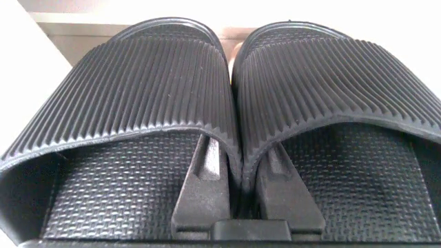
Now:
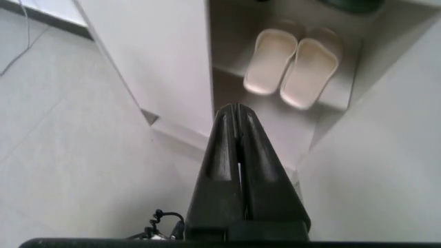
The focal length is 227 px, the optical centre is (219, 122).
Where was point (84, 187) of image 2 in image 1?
out of view
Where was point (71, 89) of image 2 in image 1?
out of view
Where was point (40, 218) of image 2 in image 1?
out of view
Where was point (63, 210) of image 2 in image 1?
out of view
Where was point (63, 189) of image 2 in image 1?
out of view
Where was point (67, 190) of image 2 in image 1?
out of view
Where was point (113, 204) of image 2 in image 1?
out of view
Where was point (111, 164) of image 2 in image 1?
out of view
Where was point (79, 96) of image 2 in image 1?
out of view
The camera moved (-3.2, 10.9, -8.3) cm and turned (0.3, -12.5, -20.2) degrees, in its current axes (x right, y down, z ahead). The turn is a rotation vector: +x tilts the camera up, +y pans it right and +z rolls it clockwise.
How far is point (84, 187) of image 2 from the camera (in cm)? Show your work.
Same point in image 1: out of view, so can't triangulate
Estimated depth ≈ 80.7 cm
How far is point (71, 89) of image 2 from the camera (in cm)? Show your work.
Same point in image 1: out of view, so can't triangulate
Estimated depth ≈ 101.7 cm
